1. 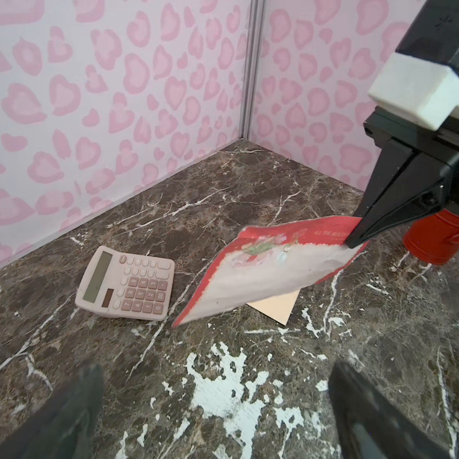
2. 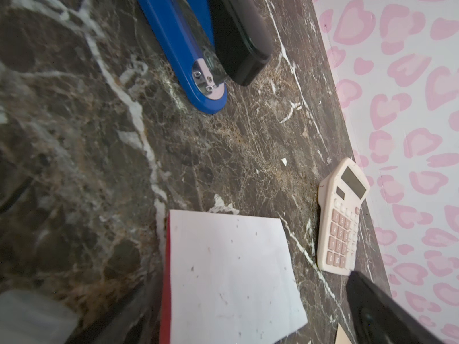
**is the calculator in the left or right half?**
right

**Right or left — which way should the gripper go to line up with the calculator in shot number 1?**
left

